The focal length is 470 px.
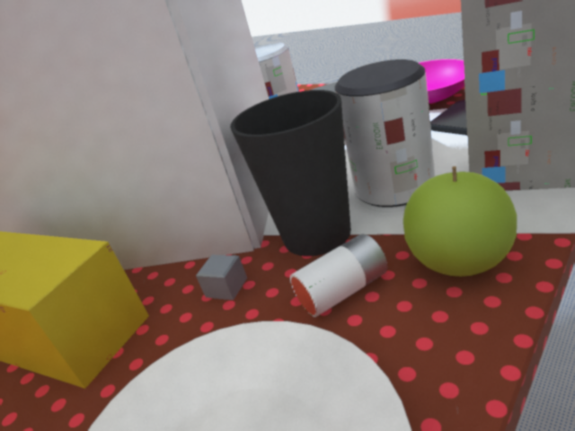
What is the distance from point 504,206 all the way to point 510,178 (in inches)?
4.34

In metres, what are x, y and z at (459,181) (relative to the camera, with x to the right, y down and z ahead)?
(0.109, -0.021, 0.297)

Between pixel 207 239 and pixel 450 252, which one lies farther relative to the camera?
pixel 207 239

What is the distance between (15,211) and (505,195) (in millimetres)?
393

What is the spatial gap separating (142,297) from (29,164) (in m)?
0.14

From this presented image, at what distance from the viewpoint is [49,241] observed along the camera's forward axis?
350mm

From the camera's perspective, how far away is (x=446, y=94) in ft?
1.83

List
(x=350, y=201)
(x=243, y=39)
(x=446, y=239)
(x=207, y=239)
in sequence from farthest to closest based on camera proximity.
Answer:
(x=243, y=39), (x=350, y=201), (x=207, y=239), (x=446, y=239)

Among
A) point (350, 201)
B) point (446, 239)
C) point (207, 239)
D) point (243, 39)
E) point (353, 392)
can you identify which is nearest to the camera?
point (353, 392)

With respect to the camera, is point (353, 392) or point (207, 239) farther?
point (207, 239)

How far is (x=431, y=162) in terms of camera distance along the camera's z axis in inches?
15.86

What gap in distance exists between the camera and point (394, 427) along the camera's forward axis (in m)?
0.22

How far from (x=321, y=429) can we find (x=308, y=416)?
11 millimetres

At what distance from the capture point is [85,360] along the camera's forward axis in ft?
1.04

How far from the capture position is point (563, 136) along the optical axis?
351 mm

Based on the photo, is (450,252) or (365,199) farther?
(365,199)

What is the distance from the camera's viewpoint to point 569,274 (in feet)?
1.07

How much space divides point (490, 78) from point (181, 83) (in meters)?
0.23

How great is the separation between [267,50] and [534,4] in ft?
1.05

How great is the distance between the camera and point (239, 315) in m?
0.34

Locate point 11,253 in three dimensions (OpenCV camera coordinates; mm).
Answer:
(-207, 29, 350)

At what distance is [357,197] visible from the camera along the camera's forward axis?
441 mm

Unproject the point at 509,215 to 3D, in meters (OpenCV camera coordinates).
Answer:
(0.137, 0.000, 0.288)
